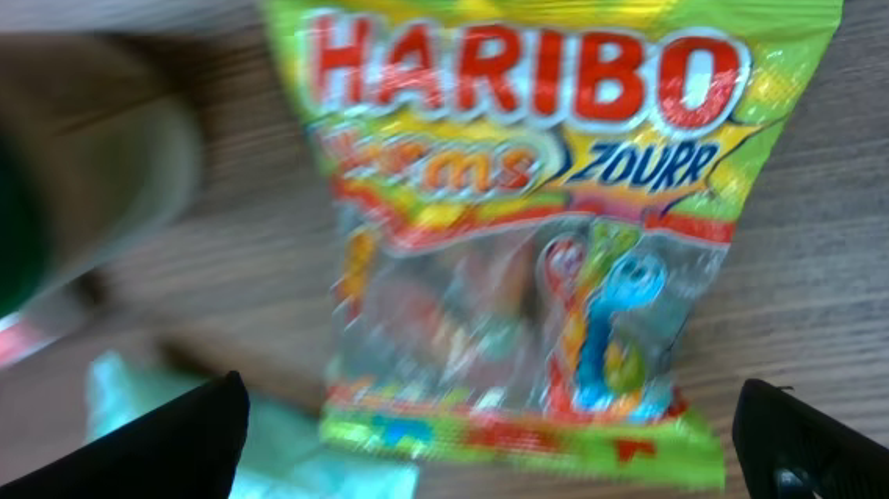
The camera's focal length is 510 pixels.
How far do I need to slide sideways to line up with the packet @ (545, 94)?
1.3 centimetres right
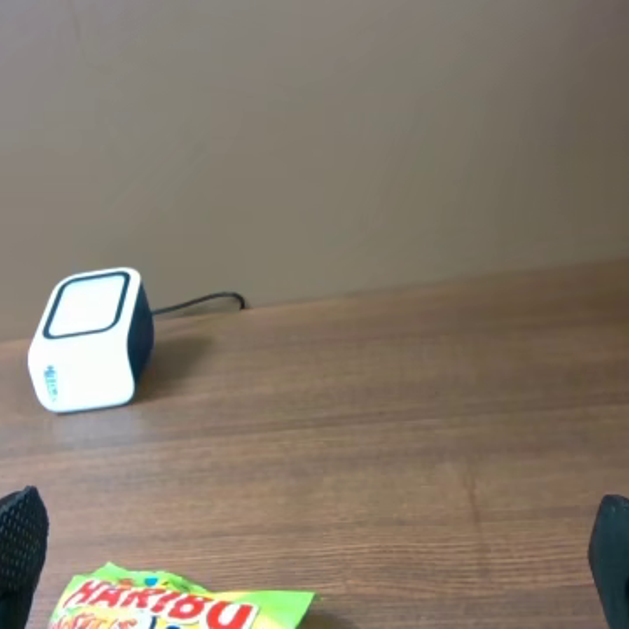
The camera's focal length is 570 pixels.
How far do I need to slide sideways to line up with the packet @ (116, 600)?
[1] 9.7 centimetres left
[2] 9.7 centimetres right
[1]
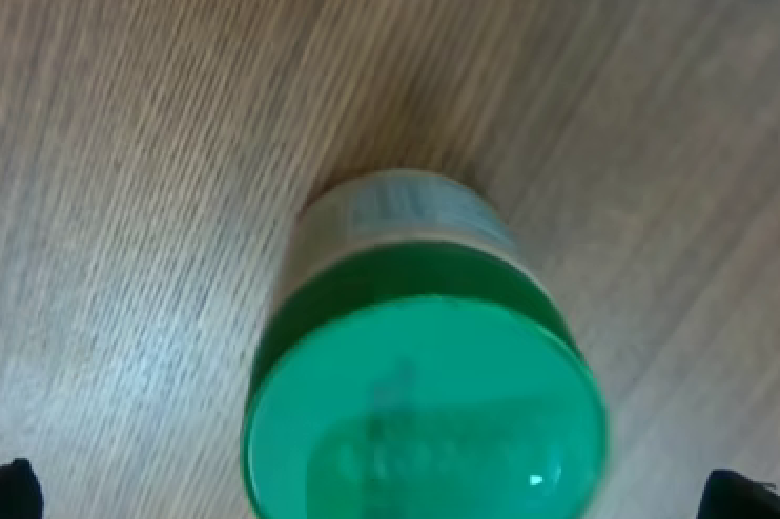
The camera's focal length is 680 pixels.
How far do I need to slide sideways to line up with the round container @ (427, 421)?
1.0 centimetres right
